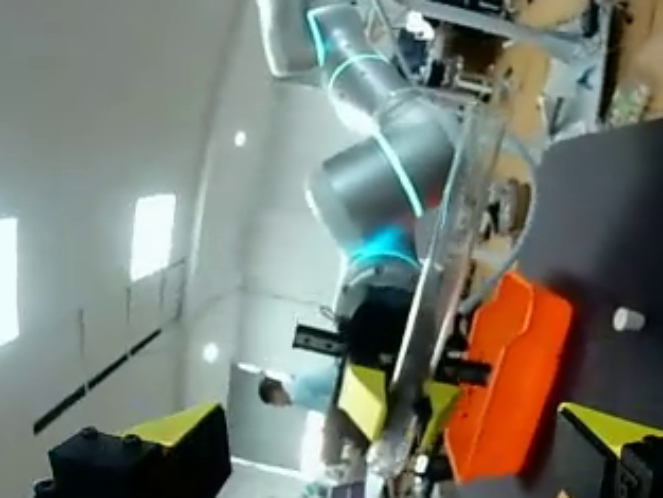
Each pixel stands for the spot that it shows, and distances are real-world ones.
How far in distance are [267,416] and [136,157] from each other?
4.244 m

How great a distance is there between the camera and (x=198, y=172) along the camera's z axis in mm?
3878

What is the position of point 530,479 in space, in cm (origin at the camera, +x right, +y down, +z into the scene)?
(26.0, 31.6, 50.8)

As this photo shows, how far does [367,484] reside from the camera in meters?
2.237

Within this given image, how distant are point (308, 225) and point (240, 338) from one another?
174.3 cm

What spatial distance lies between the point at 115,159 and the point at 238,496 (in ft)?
16.052

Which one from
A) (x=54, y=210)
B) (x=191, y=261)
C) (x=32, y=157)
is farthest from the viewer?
(x=191, y=261)

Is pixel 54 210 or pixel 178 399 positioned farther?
pixel 178 399

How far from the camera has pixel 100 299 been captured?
2645mm

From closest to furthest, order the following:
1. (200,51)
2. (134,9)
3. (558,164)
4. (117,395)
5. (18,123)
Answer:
(558,164), (18,123), (134,9), (117,395), (200,51)

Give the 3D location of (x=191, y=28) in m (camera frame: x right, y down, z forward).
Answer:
(-1.098, -1.641, 2.998)

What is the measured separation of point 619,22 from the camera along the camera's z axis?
1.736 metres

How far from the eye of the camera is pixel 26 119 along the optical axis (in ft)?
5.494

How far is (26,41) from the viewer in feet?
4.941

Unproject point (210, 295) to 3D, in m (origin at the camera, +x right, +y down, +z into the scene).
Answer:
(-1.286, 0.490, 4.648)

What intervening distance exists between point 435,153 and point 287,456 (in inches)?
248.49

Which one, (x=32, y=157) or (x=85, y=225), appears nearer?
(x=32, y=157)

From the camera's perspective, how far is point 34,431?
6.382ft

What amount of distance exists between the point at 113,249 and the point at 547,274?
2.757 metres

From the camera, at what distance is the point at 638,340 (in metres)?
0.358

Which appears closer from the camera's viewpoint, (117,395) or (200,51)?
(117,395)

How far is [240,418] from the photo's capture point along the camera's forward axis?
5.924 meters

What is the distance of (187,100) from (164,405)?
8.881 ft
